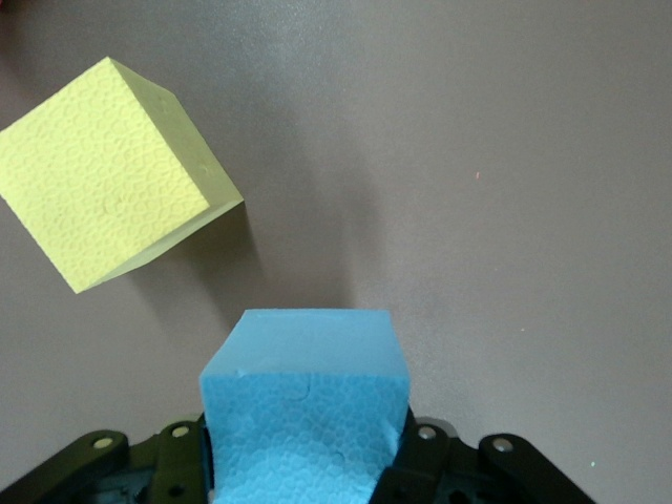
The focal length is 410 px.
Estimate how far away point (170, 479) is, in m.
0.088
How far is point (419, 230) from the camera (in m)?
0.212
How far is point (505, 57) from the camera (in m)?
0.199
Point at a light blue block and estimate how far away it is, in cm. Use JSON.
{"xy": [305, 387], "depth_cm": 11.4}
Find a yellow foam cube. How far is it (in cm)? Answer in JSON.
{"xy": [110, 177], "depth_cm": 14.2}
